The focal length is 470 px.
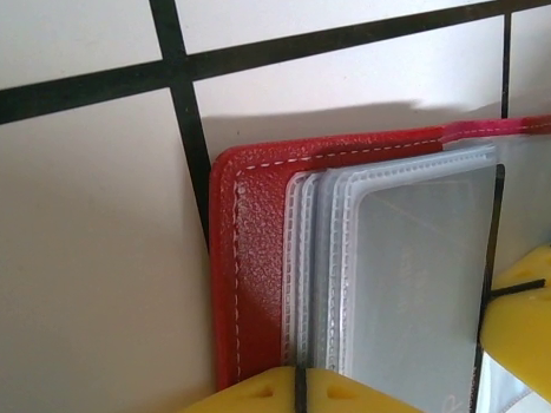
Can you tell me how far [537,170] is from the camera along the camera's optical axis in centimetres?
12.7

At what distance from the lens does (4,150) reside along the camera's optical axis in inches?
2.32

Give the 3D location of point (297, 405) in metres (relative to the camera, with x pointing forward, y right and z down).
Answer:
(0.073, 0.004, 0.032)

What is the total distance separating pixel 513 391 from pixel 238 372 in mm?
117

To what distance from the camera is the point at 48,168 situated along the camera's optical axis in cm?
6.3

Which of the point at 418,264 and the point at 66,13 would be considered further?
the point at 418,264

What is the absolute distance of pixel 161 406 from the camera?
0.08 m

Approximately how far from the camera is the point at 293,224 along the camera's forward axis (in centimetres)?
8.4

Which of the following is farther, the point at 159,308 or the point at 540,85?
the point at 540,85

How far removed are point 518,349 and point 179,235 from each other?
3.65 inches

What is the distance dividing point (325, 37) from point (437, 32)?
36 millimetres

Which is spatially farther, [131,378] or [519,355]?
[519,355]

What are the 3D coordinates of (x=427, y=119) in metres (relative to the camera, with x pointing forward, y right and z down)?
(0.112, 0.037, -0.021)

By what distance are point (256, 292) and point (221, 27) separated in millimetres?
44

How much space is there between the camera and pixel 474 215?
111 millimetres

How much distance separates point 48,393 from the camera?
2.69 inches

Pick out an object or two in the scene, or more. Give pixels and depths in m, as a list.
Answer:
- red cover (255,268): 0.082 m

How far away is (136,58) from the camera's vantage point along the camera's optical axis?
67 millimetres
